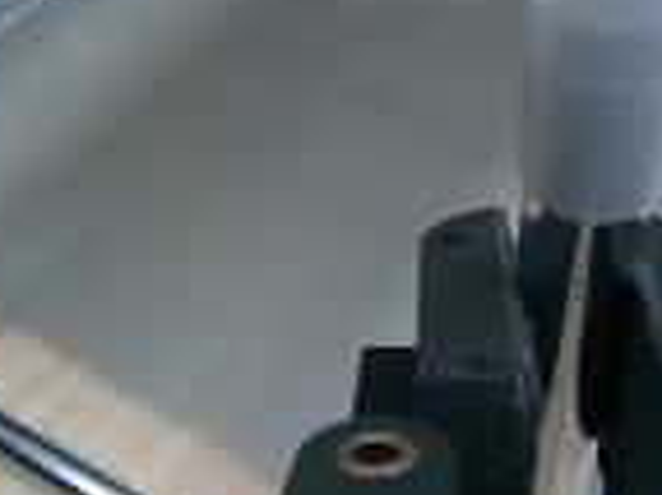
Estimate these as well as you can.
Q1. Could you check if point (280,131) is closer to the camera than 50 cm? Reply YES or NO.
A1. YES

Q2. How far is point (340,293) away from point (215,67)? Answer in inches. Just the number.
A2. 4.0

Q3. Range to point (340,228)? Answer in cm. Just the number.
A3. 29.4

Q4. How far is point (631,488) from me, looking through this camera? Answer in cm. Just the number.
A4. 8.6

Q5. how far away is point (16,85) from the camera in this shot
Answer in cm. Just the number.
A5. 34.2

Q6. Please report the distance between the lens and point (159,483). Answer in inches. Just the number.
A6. 10.0

